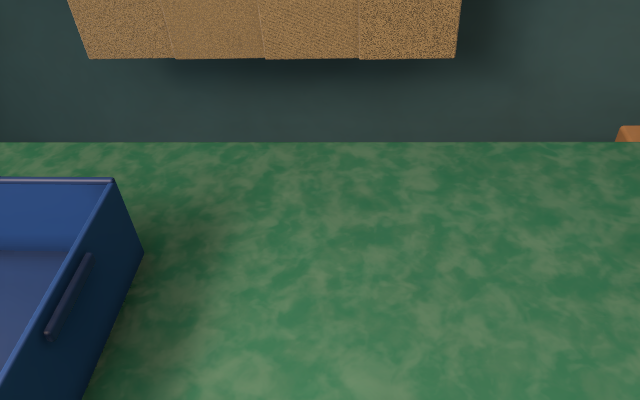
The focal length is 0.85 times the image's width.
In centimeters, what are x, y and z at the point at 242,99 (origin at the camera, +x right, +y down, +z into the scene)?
(-28.8, -37.3, 202.6)

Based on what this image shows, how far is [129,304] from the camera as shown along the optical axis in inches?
30.60

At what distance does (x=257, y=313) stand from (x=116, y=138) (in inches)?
65.81

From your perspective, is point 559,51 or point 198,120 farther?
point 198,120

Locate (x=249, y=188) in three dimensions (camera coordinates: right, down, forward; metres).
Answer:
(-0.123, -0.020, 0.952)

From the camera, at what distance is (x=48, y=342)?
60.0cm

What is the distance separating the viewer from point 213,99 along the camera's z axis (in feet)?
6.680

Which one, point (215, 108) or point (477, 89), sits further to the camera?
point (215, 108)

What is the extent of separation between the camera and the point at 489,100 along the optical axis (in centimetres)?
194.3

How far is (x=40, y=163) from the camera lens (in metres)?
1.044

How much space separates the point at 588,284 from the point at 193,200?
627 mm

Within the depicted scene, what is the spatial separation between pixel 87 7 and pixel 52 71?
0.568 metres

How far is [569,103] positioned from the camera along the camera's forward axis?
6.316 feet

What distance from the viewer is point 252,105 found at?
204.0 centimetres

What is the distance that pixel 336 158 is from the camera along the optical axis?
1.000 meters

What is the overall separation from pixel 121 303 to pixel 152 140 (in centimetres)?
152.1

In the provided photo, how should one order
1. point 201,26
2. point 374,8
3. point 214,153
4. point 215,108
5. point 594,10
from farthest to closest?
point 215,108 → point 594,10 → point 201,26 → point 374,8 → point 214,153

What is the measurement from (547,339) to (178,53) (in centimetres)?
131.2

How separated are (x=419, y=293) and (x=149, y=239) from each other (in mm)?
432

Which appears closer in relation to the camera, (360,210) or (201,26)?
(360,210)

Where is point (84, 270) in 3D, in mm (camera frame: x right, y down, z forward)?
(-282, 84, 653)

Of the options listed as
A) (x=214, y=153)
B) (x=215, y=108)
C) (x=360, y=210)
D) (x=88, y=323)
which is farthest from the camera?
(x=215, y=108)

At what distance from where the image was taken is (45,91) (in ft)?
6.804
